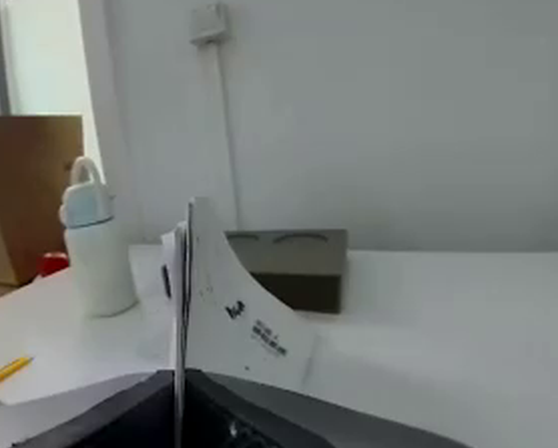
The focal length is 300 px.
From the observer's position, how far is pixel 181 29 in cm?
62.0

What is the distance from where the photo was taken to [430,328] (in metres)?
0.316

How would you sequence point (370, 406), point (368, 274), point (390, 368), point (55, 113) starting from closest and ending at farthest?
point (370, 406) < point (390, 368) < point (368, 274) < point (55, 113)

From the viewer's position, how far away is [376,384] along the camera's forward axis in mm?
243

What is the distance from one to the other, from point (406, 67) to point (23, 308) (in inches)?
32.43

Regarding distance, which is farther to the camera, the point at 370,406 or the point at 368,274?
the point at 368,274

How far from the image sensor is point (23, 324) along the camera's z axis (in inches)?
12.63

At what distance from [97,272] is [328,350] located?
0.291 metres

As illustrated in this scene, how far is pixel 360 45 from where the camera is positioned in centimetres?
57.4

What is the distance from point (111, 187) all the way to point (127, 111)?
21.6 centimetres

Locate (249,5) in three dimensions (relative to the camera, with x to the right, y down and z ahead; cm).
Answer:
(-3.5, -47.2, 58.4)

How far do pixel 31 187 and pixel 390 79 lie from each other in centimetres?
86.9

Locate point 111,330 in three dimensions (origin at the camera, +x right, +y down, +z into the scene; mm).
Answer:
(-200, 136, 324)

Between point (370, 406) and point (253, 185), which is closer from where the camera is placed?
point (370, 406)

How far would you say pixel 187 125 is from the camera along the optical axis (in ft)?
2.233

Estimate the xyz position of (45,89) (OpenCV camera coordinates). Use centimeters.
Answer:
(-106.7, -67.2, 108.5)

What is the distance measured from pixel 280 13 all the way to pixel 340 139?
0.959 ft

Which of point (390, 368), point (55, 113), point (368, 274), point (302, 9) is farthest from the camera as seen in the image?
point (55, 113)

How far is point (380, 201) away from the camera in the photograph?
643 millimetres

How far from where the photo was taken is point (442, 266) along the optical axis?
1.543 feet

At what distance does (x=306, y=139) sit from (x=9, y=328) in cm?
64.1

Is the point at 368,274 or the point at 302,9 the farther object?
the point at 302,9

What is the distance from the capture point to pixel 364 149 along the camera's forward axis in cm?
62.5
